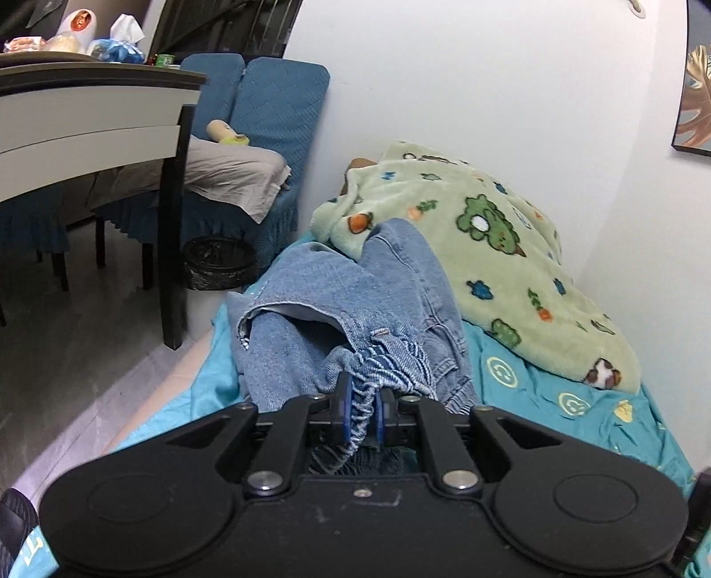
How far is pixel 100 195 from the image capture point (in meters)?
0.75

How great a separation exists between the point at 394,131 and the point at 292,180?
415mm

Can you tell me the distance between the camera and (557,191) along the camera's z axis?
1.08 m

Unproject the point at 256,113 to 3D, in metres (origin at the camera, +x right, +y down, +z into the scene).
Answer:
(-0.392, -0.704, 1.021)

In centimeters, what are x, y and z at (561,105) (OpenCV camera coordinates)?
(75.6, -76.7, 92.4)

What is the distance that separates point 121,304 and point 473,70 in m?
1.49

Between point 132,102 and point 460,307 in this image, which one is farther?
point 460,307

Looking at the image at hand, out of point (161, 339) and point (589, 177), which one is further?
point (589, 177)

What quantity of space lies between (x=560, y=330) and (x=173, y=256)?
2.971ft

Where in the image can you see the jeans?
(356, 311)

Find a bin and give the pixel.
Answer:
(218, 262)

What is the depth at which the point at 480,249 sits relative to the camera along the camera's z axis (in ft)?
2.24

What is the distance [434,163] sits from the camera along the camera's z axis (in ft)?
2.84

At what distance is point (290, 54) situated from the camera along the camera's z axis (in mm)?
992

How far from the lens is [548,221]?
3.414ft

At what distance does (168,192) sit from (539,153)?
122.3cm

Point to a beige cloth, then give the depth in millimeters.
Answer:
[222, 178], 784 millimeters

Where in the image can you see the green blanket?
[511,249]

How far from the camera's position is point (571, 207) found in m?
1.10

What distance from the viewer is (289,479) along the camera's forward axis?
0.06 meters

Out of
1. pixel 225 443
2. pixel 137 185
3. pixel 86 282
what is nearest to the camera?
pixel 225 443

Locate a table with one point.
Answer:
(89,116)

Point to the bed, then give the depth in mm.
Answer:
(578,400), 517 mm
